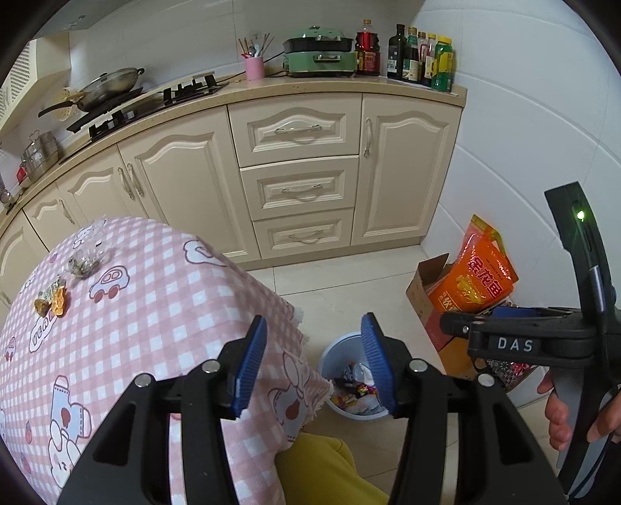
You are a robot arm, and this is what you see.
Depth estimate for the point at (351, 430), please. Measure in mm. approx. 644 millimetres
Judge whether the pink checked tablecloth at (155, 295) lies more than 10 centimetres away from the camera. yes
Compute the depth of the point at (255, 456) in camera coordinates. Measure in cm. approx. 10.3 centimetres
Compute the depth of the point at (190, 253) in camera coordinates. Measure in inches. approx. 8.3 inches
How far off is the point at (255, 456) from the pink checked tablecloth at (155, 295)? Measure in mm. approx. 157 millimetres
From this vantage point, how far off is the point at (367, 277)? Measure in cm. approx. 106.3 centimetres
